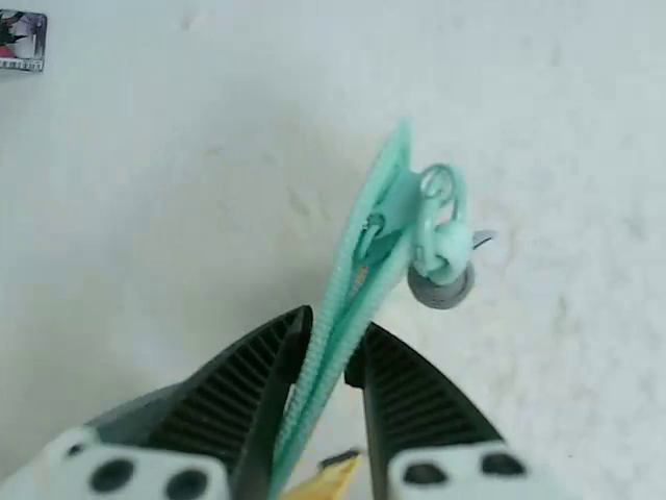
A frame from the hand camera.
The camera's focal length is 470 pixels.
How far into the scene is the small card @ (x=20, y=40), counting from the camera?
a) 66.8 inches b) 14.8 inches c) 31.5 inches d) 141.6 inches
b) 14.8 inches
Let me know the depth of the spot at (x=116, y=288).
a) 49.1 inches b) 13.6 inches c) 7.1 inches d) 25.8 inches
b) 13.6 inches
Is the spot at (x=585, y=305) farther from the camera than the spot at (x=151, y=150)?
a) Yes b) No
b) No
the depth at the spot at (x=511, y=428)?
a) 2.5 inches b) 6.8 inches c) 11.1 inches d) 4.2 inches
c) 11.1 inches
I'd like the distance from the camera to the spot at (x=187, y=66).
a) 127.2 inches b) 29.3 inches c) 61.1 inches d) 14.1 inches
d) 14.1 inches
So how far away from us is the spot at (x=262, y=118) in this picture?
a) 19.0 inches b) 6.7 inches c) 9.5 inches d) 13.4 inches
d) 13.4 inches
